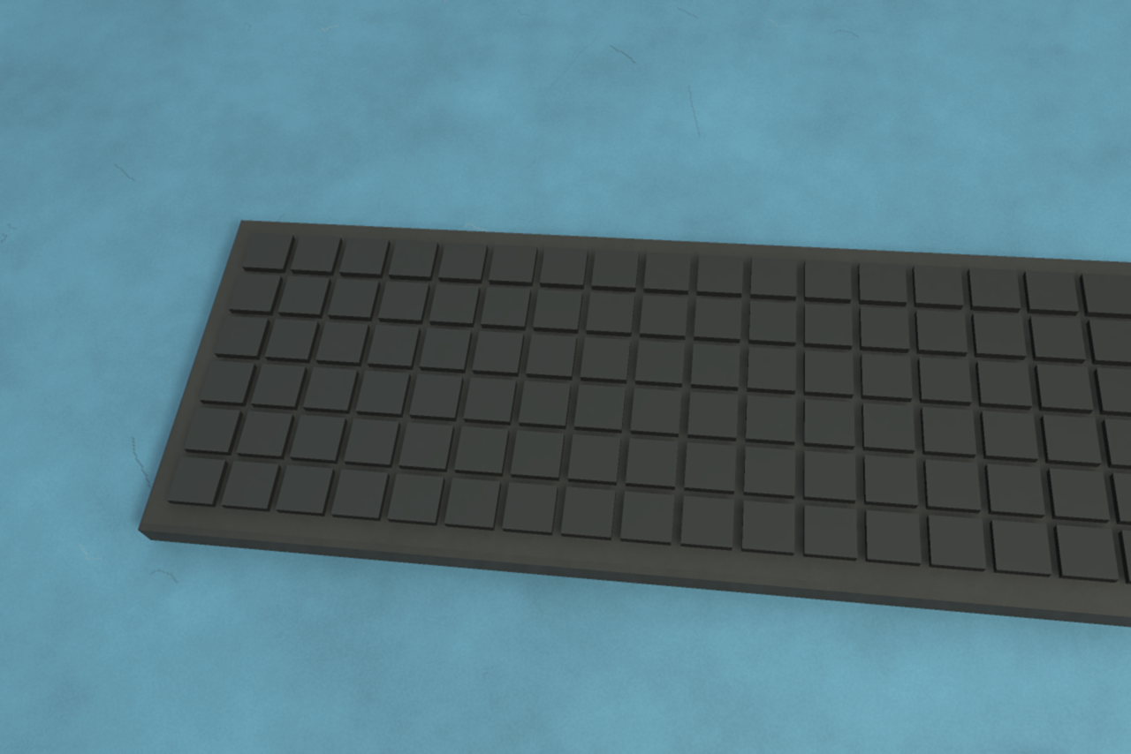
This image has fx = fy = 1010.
Q: I want to know how far the keyboard near (667, 416) is from the camera.
A: 0.339m
Q: I want to know how far pixel (368, 265) is from the camera.
A: 0.379m
Q: I want to know how far pixel (991, 306) is from the camera.
A: 0.350m
Q: I want to know how far pixel (182, 748) is from the camera.
A: 0.315m
